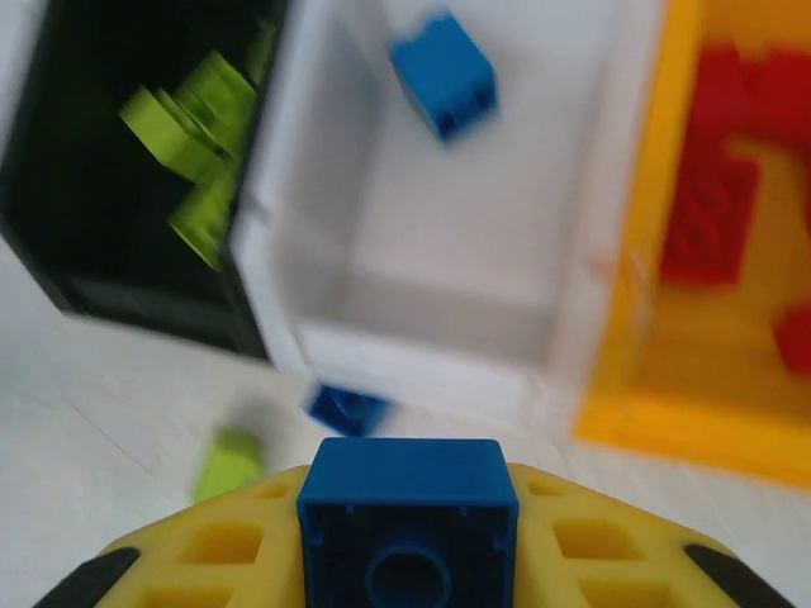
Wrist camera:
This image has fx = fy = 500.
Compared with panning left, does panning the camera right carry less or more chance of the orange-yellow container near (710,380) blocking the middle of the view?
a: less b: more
b: more
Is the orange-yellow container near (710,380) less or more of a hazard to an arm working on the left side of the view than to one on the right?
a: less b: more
a: less
